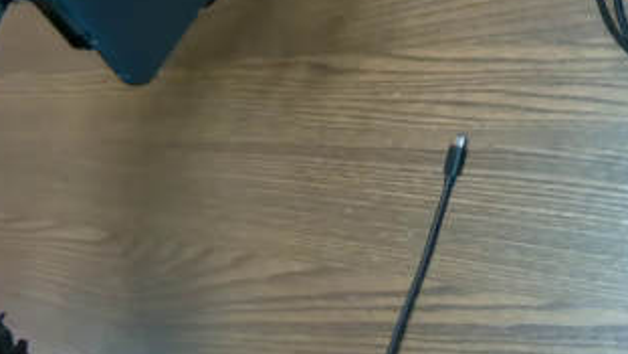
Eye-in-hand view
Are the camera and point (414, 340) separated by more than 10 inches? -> yes
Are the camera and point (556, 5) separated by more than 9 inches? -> yes
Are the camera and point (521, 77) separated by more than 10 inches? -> yes
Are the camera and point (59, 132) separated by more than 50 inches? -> no
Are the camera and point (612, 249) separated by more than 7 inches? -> yes
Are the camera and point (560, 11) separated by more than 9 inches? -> yes
